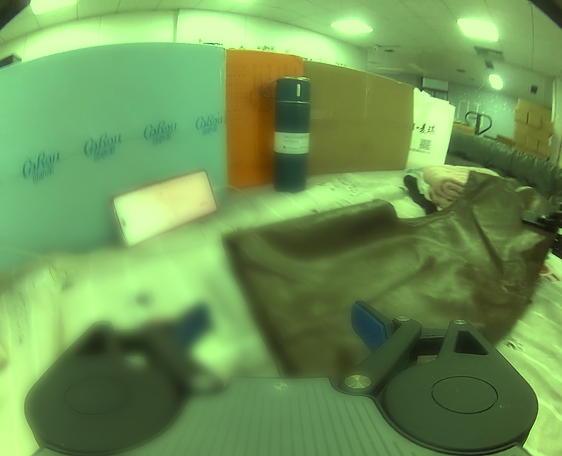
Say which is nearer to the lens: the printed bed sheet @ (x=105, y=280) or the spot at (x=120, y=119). That would be the printed bed sheet @ (x=105, y=280).
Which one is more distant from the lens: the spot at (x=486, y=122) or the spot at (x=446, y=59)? The spot at (x=446, y=59) is further away.
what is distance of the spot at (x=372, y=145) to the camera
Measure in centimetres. 66.1 cm, roughly.
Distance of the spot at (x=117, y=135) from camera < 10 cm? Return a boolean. False
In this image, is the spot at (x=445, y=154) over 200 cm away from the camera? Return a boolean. False
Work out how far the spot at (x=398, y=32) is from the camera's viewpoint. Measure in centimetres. About 315.0 cm.
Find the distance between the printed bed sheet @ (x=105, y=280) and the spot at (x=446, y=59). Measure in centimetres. About 616.6 cm, straight-line.
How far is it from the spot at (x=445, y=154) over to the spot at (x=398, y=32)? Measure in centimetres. Close to 431.4 cm.
